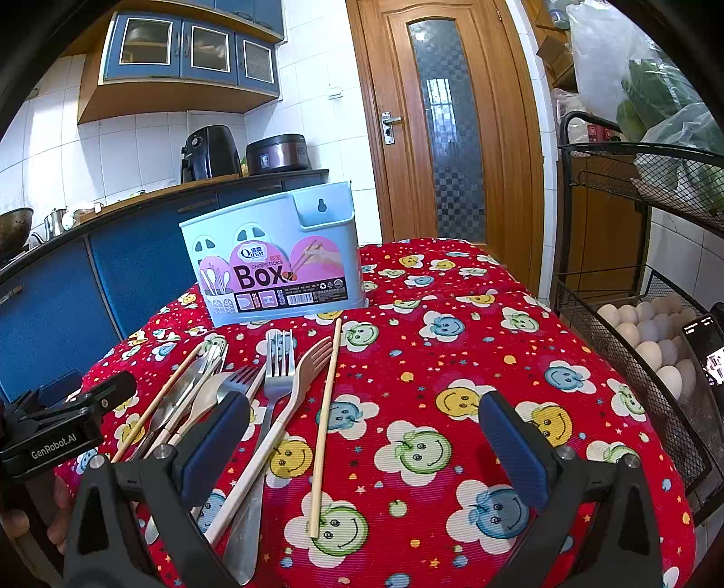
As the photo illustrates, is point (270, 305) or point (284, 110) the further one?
point (284, 110)

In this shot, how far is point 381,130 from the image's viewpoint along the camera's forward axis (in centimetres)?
118.5

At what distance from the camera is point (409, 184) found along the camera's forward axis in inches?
50.81

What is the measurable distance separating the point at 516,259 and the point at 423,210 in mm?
553

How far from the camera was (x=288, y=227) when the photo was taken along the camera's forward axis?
241 millimetres

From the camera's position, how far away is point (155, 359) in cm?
24.4

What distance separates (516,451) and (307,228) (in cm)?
23.3

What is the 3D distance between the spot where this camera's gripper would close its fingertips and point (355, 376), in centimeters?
6.8

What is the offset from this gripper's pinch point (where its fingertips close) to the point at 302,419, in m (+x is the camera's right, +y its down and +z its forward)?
(-0.040, 0.031, 0.035)

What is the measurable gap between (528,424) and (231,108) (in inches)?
72.55

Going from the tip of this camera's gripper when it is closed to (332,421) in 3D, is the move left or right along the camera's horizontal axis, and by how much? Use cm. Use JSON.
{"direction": "left", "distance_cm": 2.0}

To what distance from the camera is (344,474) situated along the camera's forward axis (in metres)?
0.12

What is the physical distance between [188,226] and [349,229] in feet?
0.58

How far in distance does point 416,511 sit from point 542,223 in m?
1.46

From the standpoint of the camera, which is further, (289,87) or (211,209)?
(289,87)

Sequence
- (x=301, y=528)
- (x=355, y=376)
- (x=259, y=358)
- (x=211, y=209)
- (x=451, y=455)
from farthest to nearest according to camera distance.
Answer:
(x=211, y=209)
(x=259, y=358)
(x=355, y=376)
(x=451, y=455)
(x=301, y=528)

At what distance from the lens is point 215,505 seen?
10.9cm

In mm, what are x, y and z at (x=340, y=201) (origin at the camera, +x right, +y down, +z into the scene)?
(-25, -122, 282)

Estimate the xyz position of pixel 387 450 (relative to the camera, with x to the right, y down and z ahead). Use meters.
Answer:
(0.013, 0.072, 0.135)

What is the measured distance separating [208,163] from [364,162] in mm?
793

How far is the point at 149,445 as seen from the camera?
0.14m

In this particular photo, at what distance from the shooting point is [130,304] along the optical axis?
51.7 cm

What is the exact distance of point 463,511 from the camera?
0.10 m

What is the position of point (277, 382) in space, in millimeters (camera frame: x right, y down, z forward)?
(-66, 53, 203)

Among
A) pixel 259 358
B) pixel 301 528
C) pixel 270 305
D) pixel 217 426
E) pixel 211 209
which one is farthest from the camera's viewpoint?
pixel 211 209

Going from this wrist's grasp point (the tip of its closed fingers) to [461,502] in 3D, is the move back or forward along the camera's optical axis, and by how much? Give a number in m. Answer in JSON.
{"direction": "back", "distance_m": 0.029}

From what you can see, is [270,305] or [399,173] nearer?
[270,305]
